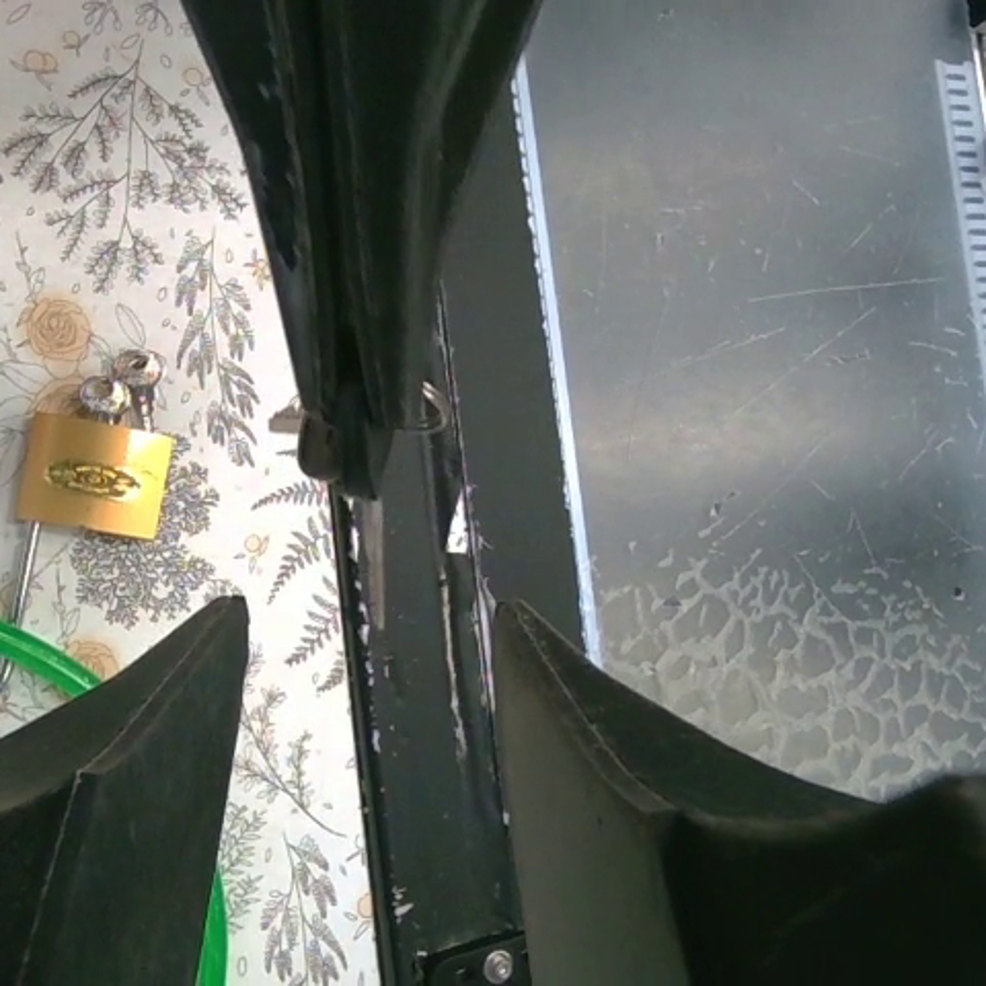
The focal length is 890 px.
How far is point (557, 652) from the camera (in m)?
0.114
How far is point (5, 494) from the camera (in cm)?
36.5
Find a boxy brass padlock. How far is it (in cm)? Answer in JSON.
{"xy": [97, 467], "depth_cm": 36.2}
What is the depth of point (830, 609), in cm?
52.2
